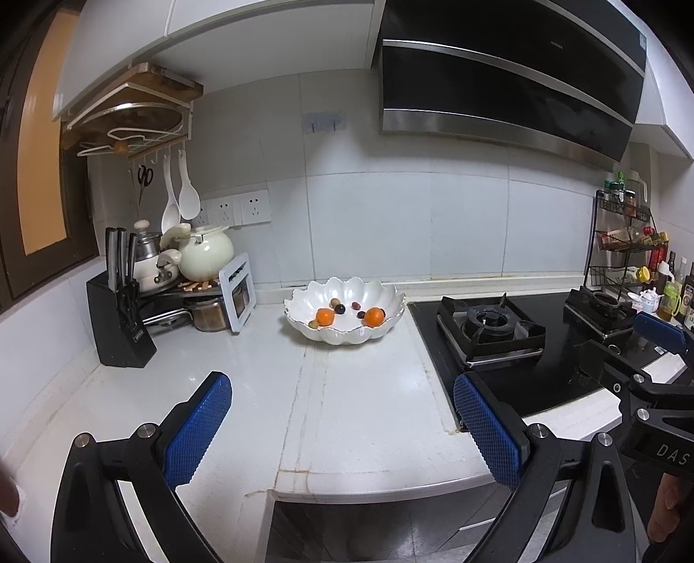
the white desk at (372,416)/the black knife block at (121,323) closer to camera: the white desk
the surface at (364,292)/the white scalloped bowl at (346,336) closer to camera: the white scalloped bowl at (346,336)
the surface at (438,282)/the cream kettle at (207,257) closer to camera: the cream kettle at (207,257)
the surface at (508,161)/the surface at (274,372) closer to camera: the surface at (274,372)
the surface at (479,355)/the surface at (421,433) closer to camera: the surface at (421,433)
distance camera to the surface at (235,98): 23.1 in
